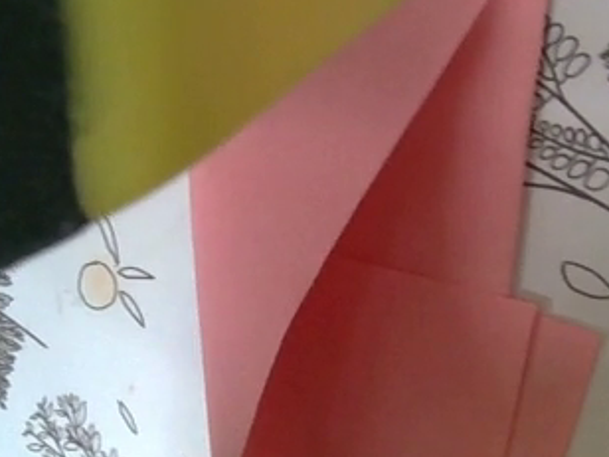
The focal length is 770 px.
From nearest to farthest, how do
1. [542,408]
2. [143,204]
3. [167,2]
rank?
[167,2] < [542,408] < [143,204]

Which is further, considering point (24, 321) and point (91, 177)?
point (24, 321)

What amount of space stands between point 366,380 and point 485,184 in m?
0.028

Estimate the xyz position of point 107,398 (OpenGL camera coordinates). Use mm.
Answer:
(-31, -27, -123)

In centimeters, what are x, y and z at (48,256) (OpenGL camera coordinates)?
(-4.3, -0.5, -13.1)

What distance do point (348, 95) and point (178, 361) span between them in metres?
0.047

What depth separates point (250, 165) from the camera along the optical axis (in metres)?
0.104

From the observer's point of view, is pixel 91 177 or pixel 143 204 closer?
pixel 91 177

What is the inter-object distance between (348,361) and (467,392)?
0.015 meters

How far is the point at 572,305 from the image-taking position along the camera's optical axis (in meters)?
0.086

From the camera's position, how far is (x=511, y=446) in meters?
0.088

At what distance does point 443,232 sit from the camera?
0.092 metres

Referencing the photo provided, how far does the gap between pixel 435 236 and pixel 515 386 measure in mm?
20

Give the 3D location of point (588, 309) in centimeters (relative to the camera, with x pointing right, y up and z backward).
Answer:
(3.1, -0.9, -8.5)

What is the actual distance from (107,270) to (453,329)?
0.059 metres

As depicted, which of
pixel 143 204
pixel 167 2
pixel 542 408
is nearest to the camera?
pixel 167 2

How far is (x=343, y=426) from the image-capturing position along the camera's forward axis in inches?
3.78

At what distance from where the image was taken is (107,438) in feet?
0.402

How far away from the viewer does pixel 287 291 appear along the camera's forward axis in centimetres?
9.9

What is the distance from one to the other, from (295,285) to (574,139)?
38 millimetres

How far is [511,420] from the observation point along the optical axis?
8.8cm

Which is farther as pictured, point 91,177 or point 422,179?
point 422,179

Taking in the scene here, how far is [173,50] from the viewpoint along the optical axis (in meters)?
0.038
